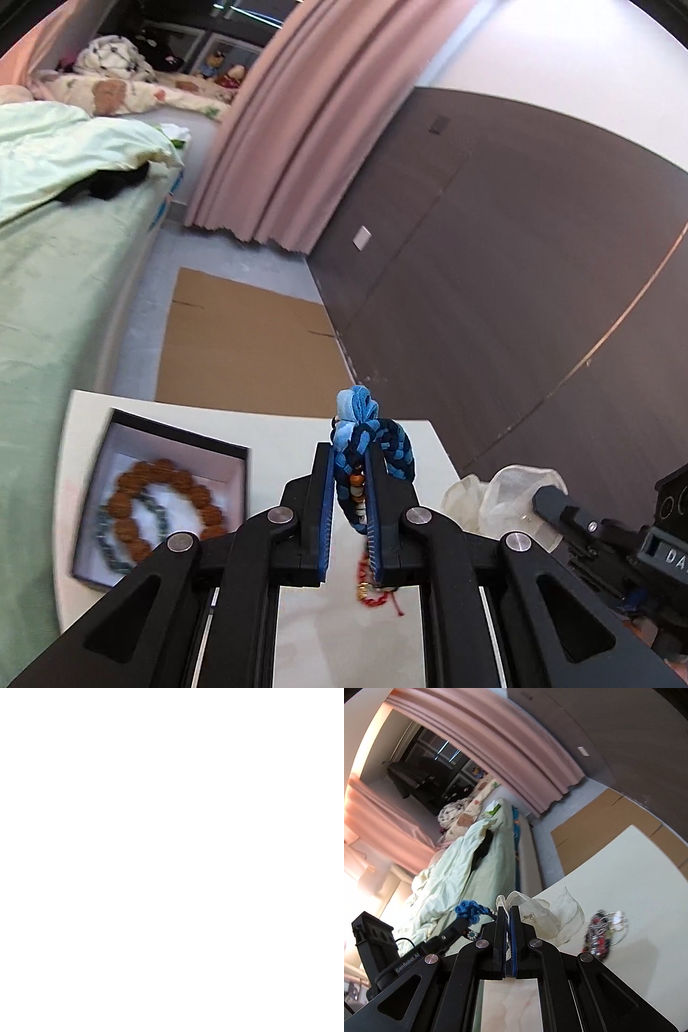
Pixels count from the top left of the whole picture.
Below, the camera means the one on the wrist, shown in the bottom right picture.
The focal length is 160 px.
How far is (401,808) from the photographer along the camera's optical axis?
1788 mm

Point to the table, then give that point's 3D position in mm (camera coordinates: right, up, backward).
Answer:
[636, 886], at (191, -38, -204)

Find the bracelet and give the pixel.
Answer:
[469,909]

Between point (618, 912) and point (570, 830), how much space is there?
108.7 cm

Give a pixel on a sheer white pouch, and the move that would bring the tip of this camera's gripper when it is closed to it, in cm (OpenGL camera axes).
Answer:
(547,918), offset (3.8, -1.4, -2.8)

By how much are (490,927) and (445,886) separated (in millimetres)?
904

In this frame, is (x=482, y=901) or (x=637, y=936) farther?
(x=482, y=901)

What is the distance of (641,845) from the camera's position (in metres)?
0.230

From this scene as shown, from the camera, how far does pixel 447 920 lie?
722 mm

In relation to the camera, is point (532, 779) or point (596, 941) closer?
point (596, 941)

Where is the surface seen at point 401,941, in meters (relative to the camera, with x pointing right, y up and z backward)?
(-0.933, -0.662, -0.964)

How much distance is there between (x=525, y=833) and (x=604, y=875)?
1.063 metres

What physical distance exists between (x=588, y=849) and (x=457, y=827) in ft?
4.929

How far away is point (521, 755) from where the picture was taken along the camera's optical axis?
127.6 cm

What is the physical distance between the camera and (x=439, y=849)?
189.9cm

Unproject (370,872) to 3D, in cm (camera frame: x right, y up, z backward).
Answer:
(-219.4, -14.2, -175.1)

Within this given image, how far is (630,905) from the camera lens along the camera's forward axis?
196mm

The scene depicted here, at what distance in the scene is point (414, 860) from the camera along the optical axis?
2.039m

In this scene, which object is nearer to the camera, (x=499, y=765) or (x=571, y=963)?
(x=571, y=963)

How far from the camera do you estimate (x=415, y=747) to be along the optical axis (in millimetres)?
1911
